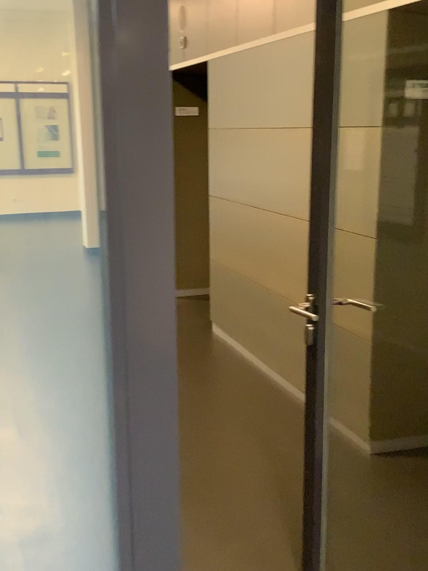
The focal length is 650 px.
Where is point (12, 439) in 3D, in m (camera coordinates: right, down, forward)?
(-1.07, 0.82, 3.47)

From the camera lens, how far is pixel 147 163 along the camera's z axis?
0.82 meters

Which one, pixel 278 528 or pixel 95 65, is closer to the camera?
pixel 95 65

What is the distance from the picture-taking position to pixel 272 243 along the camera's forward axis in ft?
13.3

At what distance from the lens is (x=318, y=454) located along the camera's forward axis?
7.08ft

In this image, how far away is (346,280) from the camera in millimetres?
3157

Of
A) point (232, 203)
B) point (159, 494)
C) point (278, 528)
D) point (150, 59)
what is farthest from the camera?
point (232, 203)

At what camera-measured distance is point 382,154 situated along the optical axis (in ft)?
9.85

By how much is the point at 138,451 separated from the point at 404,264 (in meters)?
2.46

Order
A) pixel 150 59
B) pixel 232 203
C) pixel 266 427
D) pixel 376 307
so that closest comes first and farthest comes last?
1. pixel 150 59
2. pixel 376 307
3. pixel 266 427
4. pixel 232 203

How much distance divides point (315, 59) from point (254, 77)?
232cm

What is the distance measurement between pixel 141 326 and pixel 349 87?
236cm

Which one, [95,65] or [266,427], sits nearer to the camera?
[95,65]

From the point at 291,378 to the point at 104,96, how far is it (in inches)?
133

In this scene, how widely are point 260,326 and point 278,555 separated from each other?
198 cm

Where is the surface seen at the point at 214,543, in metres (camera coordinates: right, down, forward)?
(0.00, 1.02, 2.64)

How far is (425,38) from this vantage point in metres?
2.87

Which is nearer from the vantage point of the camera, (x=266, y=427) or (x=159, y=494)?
(x=159, y=494)

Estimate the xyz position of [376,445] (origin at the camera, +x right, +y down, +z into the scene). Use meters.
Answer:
(0.81, 0.79, 3.31)

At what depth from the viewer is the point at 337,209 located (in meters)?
2.99

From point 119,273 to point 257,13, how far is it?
3.57m

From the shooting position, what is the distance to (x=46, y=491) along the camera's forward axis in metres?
3.07

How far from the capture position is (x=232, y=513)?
281cm
